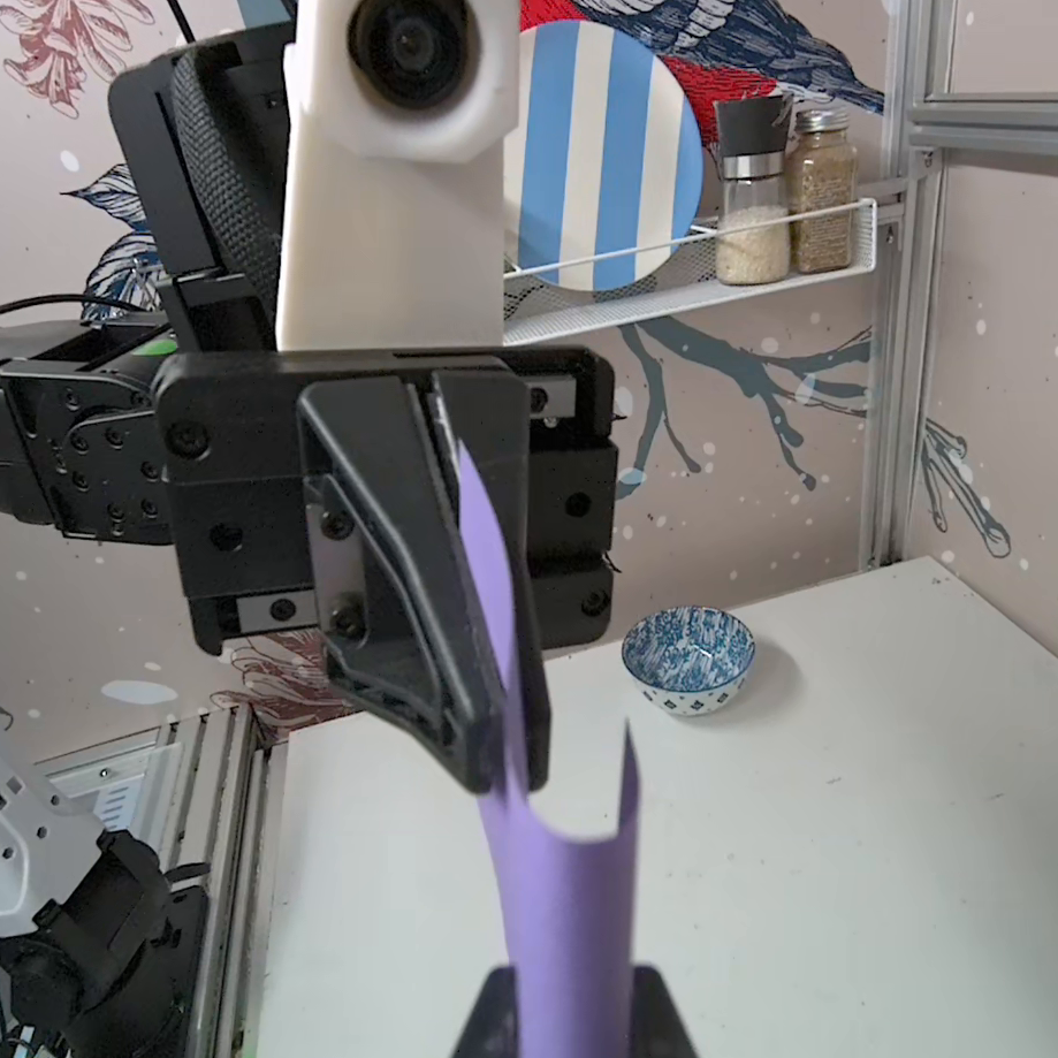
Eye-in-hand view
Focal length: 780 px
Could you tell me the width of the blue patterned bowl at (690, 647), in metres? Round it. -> 0.12 metres
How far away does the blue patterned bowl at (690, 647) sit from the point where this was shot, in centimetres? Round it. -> 75 centimetres
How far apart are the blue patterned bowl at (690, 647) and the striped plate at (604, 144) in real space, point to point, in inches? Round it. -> 17 inches
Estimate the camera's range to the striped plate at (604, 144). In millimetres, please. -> 636 millimetres
